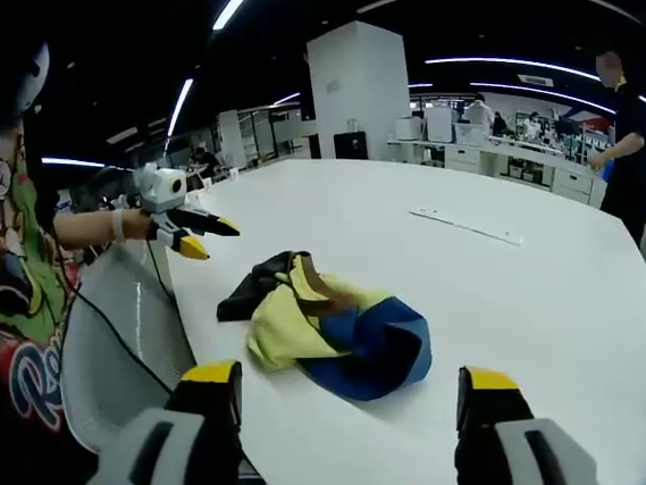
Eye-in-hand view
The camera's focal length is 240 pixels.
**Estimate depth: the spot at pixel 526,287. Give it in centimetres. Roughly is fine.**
27 centimetres

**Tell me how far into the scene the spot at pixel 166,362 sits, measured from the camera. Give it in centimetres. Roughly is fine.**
24 centimetres

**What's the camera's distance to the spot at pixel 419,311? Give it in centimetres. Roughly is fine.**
29 centimetres

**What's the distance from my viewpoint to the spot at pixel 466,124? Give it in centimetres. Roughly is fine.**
184 centimetres

